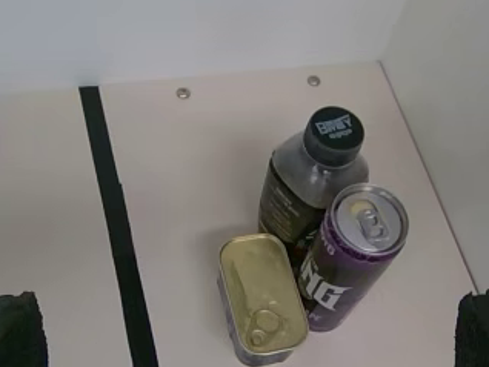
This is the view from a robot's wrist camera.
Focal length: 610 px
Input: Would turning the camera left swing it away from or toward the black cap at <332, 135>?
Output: Away from
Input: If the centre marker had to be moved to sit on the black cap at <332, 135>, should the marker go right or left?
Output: Right
